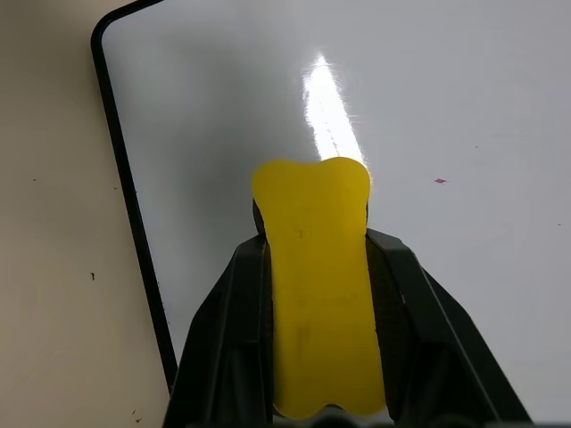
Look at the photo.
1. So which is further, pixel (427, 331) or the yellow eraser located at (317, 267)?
The yellow eraser located at (317, 267)
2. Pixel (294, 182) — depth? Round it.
~4 inches
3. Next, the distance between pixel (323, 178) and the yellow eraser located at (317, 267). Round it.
~1 inch
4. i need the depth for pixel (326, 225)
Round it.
~3 inches
